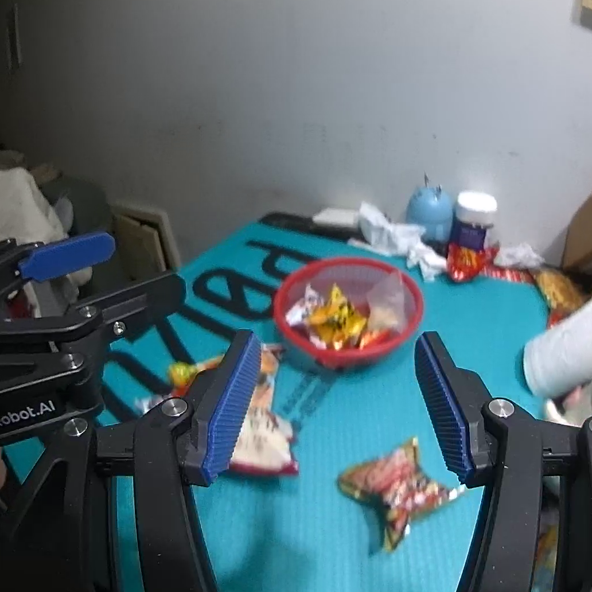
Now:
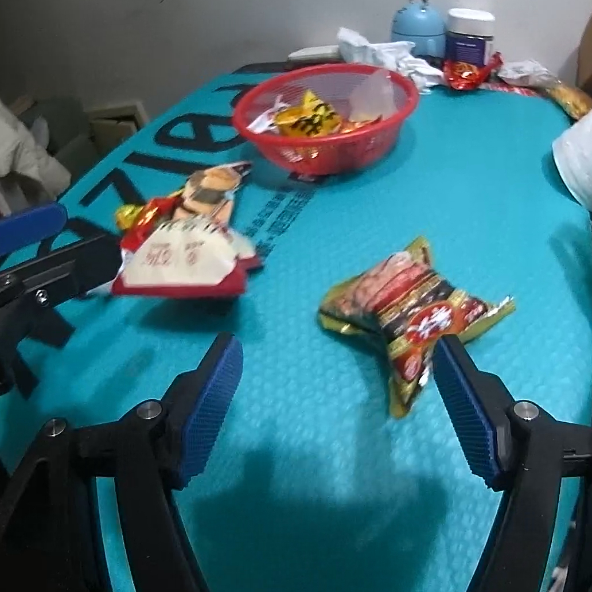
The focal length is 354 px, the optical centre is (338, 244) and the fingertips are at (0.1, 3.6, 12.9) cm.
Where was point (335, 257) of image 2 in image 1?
[351, 443]
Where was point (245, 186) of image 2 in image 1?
[281, 366]
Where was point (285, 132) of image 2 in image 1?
[316, 327]
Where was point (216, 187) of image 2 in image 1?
[260, 371]
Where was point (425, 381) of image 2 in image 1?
[408, 532]
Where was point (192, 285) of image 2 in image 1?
[250, 464]
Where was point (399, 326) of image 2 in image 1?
[394, 501]
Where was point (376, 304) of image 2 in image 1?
[380, 488]
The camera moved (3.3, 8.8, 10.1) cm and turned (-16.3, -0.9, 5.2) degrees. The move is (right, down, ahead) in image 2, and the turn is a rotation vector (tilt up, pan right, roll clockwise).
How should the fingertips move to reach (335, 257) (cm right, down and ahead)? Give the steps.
Match in image 1: (351, 443)
Lens distortion: too large to triangulate
Estimated depth ≈ 25.6 cm
Right of the camera = (x - centre x) × depth / focal length = (335 - 338) × 25.6 / 354 = -0.2 cm
Down from the camera = (y - centre y) × depth / focal length = (257 - 244) × 25.6 / 354 = 0.9 cm
Offset = (right, down, depth) - fingertips = (-0.2, 0.9, 25.6) - (0.1, 3.6, 12.9) = (-0.3, -2.7, 12.7) cm
Is that point where the fingertips would close? no
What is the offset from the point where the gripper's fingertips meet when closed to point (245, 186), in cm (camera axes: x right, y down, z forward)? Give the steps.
Match in image 1: (281, 366)
Lens distortion: too large to triangulate
Estimated depth ≈ 33.0 cm
Right of the camera ≈ -8.9 cm
Down from the camera ≈ -5.7 cm
Offset = (right, down, depth) - fingertips = (-8.9, -5.7, 33.0) - (0.1, 3.6, 12.9) = (-9.0, -9.3, 20.1) cm
Is that point where the fingertips would close? no
